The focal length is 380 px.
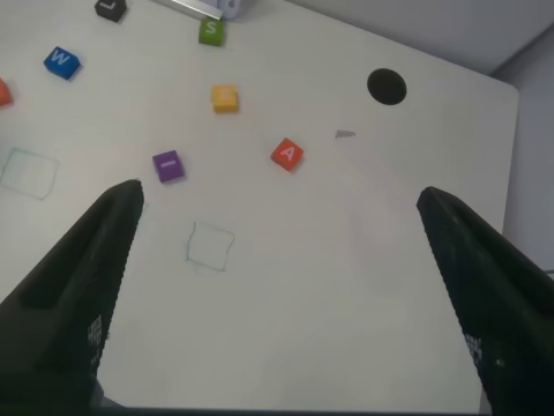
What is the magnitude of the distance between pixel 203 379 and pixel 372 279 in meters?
0.230

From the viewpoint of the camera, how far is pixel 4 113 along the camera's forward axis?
43.1cm

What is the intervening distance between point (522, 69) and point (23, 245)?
72.9cm

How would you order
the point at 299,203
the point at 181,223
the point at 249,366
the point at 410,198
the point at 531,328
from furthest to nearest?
the point at 410,198 → the point at 299,203 → the point at 181,223 → the point at 249,366 → the point at 531,328

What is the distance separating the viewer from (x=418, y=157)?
1.729 feet

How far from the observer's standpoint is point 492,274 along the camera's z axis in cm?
9.5

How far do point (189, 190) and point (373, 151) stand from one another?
250 mm

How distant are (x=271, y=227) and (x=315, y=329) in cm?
13.1

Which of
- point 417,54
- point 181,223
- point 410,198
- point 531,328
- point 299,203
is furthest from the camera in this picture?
point 417,54

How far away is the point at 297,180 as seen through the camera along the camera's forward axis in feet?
1.585

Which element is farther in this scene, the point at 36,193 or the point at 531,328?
the point at 36,193

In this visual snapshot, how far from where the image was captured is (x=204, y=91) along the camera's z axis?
1.609 feet

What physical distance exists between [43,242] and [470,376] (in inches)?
20.60

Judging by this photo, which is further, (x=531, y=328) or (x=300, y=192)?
(x=300, y=192)

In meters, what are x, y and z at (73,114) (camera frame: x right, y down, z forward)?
(-0.253, -0.115, 0.447)

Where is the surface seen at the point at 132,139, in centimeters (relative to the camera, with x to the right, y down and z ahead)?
(-18.0, -8.5, 45.4)

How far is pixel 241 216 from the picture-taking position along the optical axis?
0.456 meters

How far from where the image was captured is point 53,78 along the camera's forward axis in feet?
1.492

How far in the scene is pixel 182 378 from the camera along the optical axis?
39.6 cm

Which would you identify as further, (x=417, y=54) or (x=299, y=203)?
(x=417, y=54)

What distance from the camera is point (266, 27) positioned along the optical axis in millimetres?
535

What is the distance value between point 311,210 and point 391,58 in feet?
0.886

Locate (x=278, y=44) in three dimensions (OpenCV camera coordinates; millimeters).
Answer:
(2, -230, 532)
